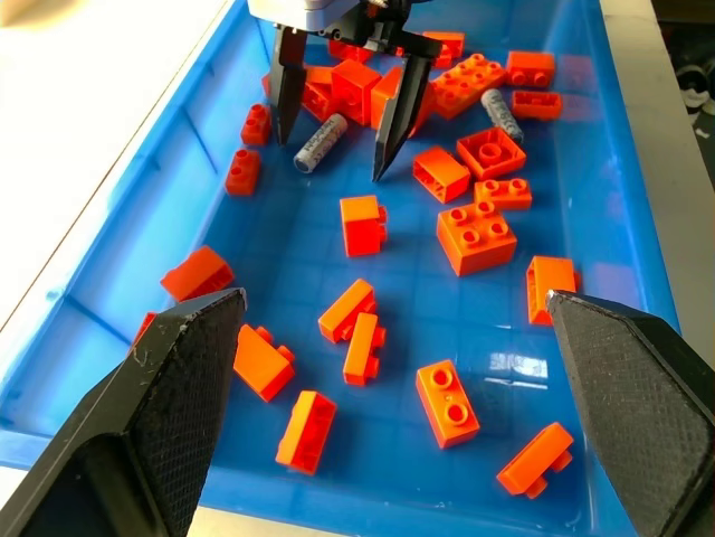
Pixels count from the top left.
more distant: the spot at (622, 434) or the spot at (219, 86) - The spot at (219, 86)
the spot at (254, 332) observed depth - 0.202 metres
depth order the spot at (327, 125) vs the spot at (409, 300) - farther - The spot at (327, 125)
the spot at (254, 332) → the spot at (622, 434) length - 0.158 metres
